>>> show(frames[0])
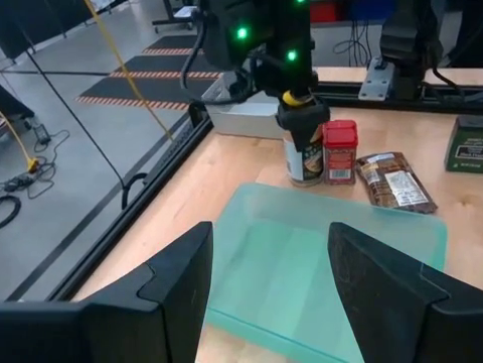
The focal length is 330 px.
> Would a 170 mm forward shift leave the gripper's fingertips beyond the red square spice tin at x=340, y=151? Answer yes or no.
no
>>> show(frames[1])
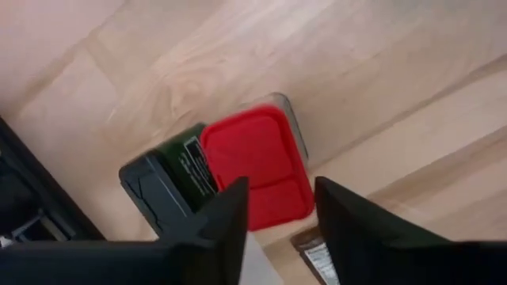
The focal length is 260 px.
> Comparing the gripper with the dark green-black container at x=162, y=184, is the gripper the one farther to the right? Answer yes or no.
yes
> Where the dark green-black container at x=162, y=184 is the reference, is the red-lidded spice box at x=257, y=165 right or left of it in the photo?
right
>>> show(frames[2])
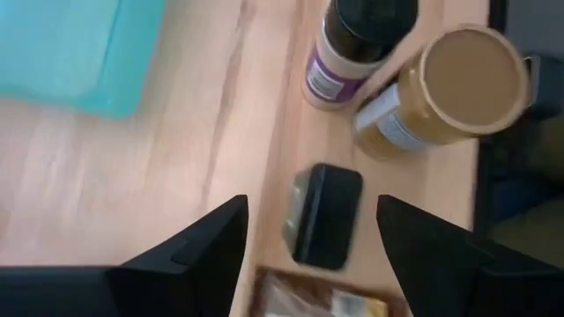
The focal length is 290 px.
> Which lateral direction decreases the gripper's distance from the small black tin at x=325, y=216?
right
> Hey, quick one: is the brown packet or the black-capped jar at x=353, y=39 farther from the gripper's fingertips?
brown packet
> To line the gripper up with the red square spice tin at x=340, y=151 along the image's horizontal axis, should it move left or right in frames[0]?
right
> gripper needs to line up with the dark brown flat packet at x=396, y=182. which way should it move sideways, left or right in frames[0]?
right
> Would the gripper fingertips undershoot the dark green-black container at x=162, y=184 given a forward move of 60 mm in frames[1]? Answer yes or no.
no
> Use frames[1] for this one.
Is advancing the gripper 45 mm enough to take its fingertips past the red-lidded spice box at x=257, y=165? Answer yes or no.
yes
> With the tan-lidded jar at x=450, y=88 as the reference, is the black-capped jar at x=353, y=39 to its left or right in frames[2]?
left
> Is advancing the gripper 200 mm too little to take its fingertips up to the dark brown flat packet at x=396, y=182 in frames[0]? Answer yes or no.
yes
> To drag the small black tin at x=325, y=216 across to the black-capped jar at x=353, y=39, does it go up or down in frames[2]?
up
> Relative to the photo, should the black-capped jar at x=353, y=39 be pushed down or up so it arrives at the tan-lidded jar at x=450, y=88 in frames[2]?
down
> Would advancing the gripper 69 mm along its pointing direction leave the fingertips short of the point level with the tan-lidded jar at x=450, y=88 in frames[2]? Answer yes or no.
no
